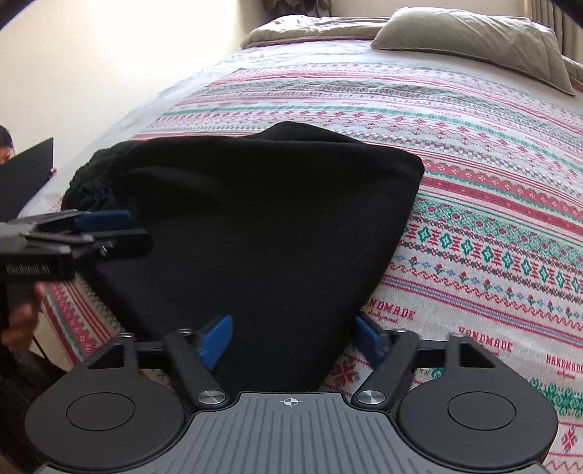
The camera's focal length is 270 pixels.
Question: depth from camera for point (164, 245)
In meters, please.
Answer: 0.200 m

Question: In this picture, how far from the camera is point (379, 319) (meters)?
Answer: 0.156 m

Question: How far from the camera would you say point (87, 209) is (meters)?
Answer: 0.268 m

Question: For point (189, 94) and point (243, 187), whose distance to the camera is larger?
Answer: Point (189, 94)

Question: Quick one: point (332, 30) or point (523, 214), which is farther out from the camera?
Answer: Point (332, 30)

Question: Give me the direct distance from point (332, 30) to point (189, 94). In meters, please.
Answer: 0.697 m

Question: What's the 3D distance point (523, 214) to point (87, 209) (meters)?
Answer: 0.472 m

